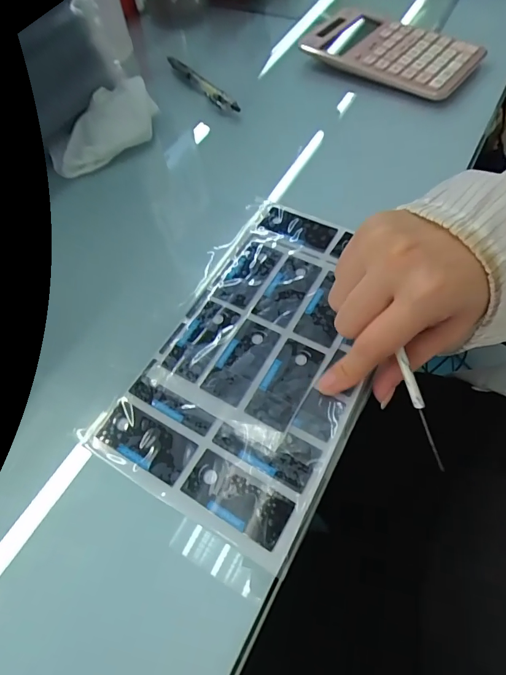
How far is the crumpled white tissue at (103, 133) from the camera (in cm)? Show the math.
Edges: (50, 157), (152, 100)
Real span parallel to the image plane ≈ 11.7 cm
Span in the image = √((152 − 50)² + (157 − 100)²) = 117 px
Focal length ≈ 400 px
Depth = focal length × real span ÷ span in the image = 400 × 11.7 ÷ 117 = 40.0 cm
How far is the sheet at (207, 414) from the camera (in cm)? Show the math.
Edges: (350, 233), (169, 506)
Real span parallel to the image plane ≈ 21.9 cm
Span in the image = √((350 − 169)² + (506 − 233)²) = 328 px
Depth = focal length × real span ÷ span in the image = 400 × 21.9 ÷ 328 = 26.7 cm
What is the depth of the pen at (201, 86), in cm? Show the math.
Edges: (168, 56), (237, 112)
Real span parallel to the image plane ≈ 9.9 cm
Span in the image = √((237 − 168)² + (112 − 56)²) = 89 px
Depth = focal length × real span ÷ span in the image = 400 × 9.9 ÷ 89 = 44.5 cm
